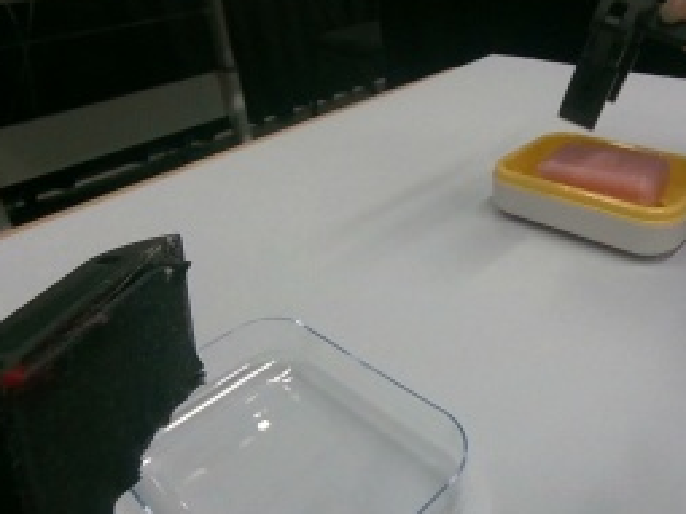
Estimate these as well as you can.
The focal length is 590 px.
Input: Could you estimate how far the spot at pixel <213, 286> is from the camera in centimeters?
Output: 37.6
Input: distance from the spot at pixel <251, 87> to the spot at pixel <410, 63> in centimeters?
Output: 85.8
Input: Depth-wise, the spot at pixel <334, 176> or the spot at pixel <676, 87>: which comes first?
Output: spot at pixel <334, 176>
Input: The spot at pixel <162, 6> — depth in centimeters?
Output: 196.8
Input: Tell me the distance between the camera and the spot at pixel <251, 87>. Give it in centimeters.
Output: 227.5
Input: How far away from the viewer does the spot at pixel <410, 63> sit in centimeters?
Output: 160.9
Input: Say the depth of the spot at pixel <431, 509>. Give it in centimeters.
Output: 21.2
